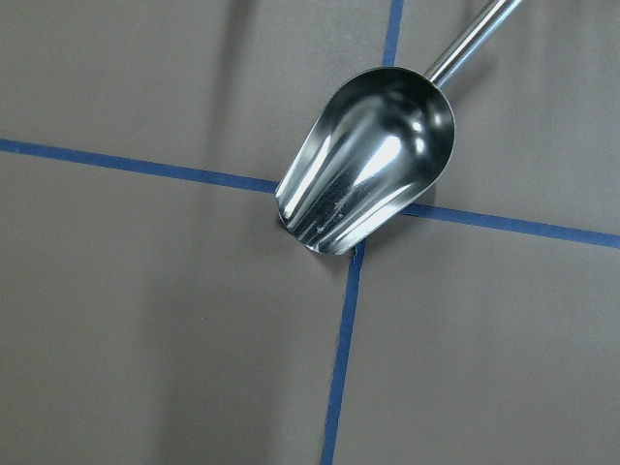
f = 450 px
Input: What distance separates the surface at column 118, row 167 from the camera (cm)? Just the number.
Output: 36.4
Input: What distance is there between the metal scoop at column 367, row 175 and the surface at column 118, row 167 (cm)? Just the number.
Output: 20.1
Input: Camera distance of the metal scoop at column 367, row 175 (cm)? Just the number.
Output: 33.9
Input: So how far away from us is the surface at column 206, row 331 in this picture (cm)? Just the number.
Output: 34.9
